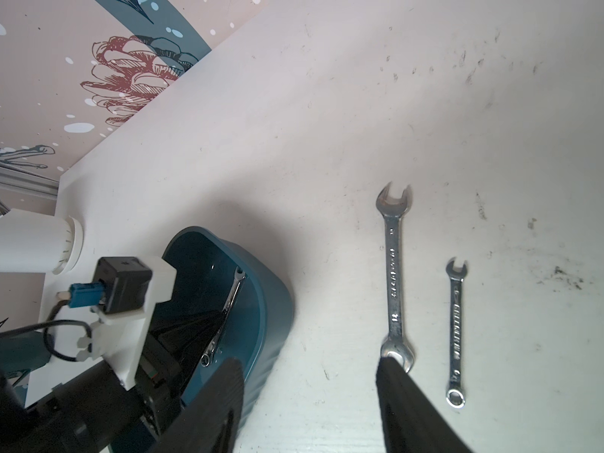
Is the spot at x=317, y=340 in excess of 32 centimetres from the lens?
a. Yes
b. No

b. No

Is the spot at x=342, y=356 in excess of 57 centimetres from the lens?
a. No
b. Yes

a. No

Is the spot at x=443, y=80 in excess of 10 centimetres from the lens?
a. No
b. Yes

b. Yes

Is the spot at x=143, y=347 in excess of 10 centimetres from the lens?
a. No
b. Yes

b. Yes

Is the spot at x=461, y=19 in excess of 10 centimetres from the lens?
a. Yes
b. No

a. Yes

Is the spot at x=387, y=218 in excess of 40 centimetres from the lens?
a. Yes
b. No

b. No

